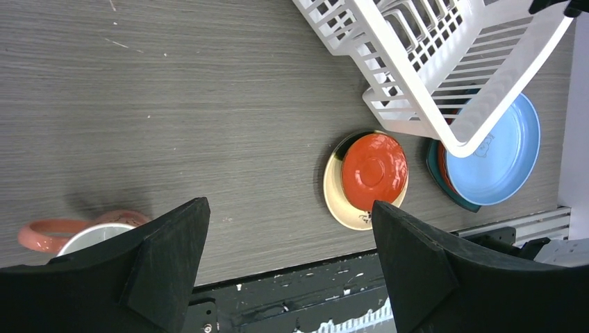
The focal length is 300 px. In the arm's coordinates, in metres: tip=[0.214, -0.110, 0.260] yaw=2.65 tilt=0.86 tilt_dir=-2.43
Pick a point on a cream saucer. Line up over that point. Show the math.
Cream saucer: pixel (350, 216)
Going straight down, the gripper lands at: (214, 167)
Gap right in the image ≈ 0.195 m
Gap up in the image ≈ -0.080 m
Image right, in the arm's axes = (cos(yaw), sin(yaw)) = (cos(2.65), sin(2.65)) = (-0.882, 0.472)
Image up, in the arm's axes = (-sin(yaw), cos(yaw)) = (-0.472, -0.882)
Move = gap right × image right + gap up × image up = 0.195 × (-0.882, 0.472) + (-0.080) × (-0.472, -0.882) = (-0.134, 0.163) m
New position = tip + move = (0.214, -0.110) + (-0.134, 0.163) = (0.080, 0.053) m
Distance to move = √((-0.134)² + 0.163²) = 0.211 m
Lined up before moving (within 0.02 m)? 0.211 ≥ 0.02, so no
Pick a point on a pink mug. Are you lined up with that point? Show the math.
Pink mug: pixel (35, 239)
Going straight down, the gripper lands at: (214, 167)
Gap right in the image ≈ -0.159 m
Gap up in the image ≈ -0.049 m
Image right, in the arm's axes = (cos(yaw), sin(yaw)) = (cos(2.65), sin(2.65)) = (-0.882, 0.472)
Image up, in the arm's axes = (-sin(yaw), cos(yaw)) = (-0.472, -0.882)
Move = gap right × image right + gap up × image up = -0.159 × (-0.882, 0.472) + (-0.049) × (-0.472, -0.882) = (0.163, -0.032) m
New position = tip + move = (0.214, -0.110) + (0.163, -0.032) = (0.377, -0.142) m
Distance to move = √(0.163² + (-0.032)²) = 0.166 m
Lined up (within 0.02 m)? 0.166 ≥ 0.02, so no
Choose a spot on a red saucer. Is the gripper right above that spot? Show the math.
Red saucer: pixel (375, 161)
Going straight down, the gripper lands at: (214, 167)
Gap right in the image ≈ 0.231 m
Gap up in the image ≈ 0.003 m
Image right, in the arm's axes = (cos(yaw), sin(yaw)) = (cos(2.65), sin(2.65)) = (-0.882, 0.472)
Image up, in the arm's axes = (-sin(yaw), cos(yaw)) = (-0.472, -0.882)
Move = gap right × image right + gap up × image up = 0.231 × (-0.882, 0.472) + 0.003 × (-0.472, -0.882) = (-0.205, 0.106) m
New position = tip + move = (0.214, -0.110) + (-0.205, 0.106) = (0.009, -0.004) m
Distance to move = √((-0.205)² + 0.106²) = 0.231 m
Lined up (within 0.02 m)? 0.231 ≥ 0.02, so no
